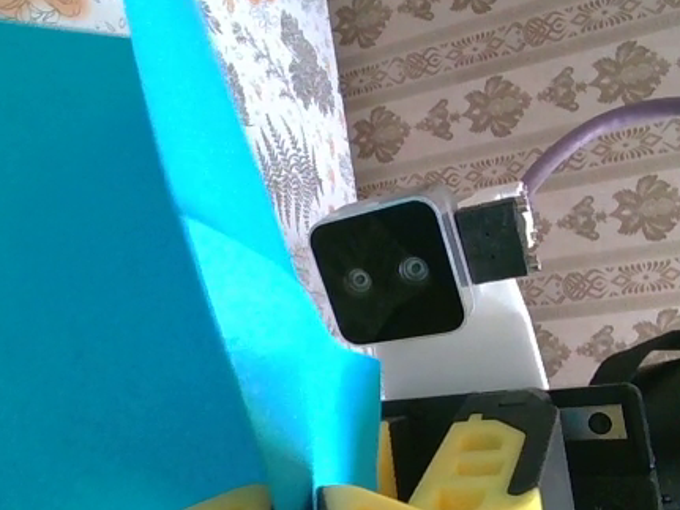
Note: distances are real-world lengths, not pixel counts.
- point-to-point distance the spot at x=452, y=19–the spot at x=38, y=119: 644 millimetres
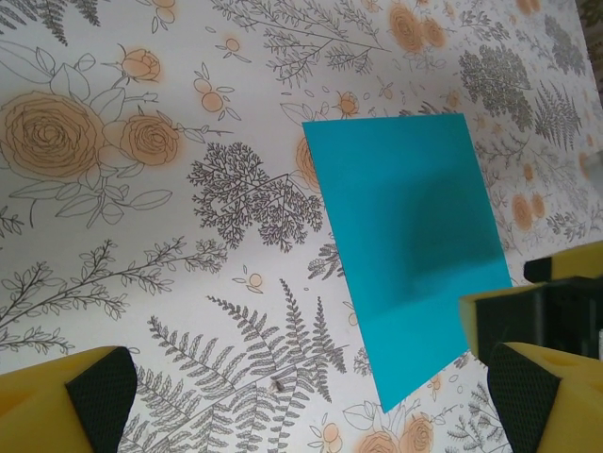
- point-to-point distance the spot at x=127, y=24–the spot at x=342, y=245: 173 millimetres
